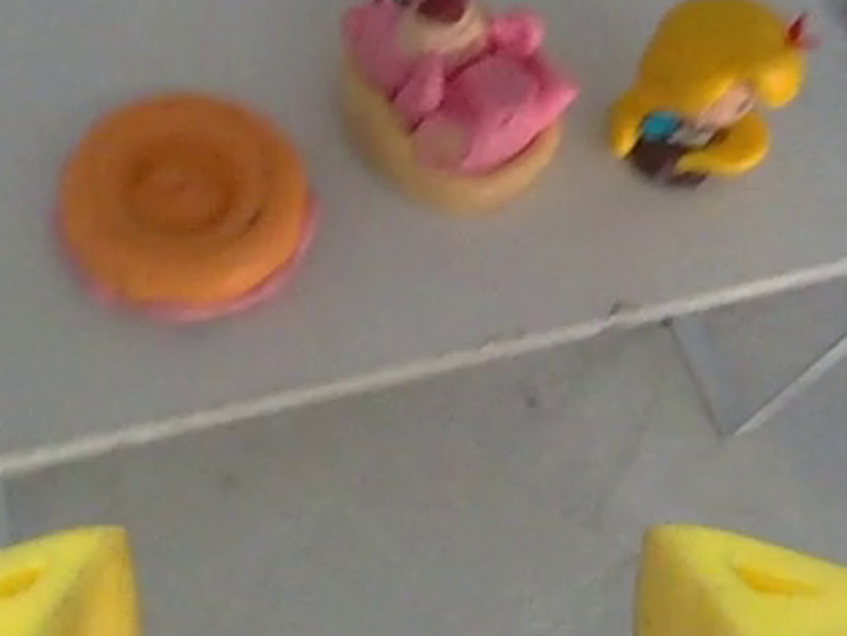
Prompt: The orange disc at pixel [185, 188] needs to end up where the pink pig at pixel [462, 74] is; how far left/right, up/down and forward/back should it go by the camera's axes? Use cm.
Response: right: 6.5, up: 2.7, forward: 0.8

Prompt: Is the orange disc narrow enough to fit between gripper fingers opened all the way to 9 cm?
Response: yes

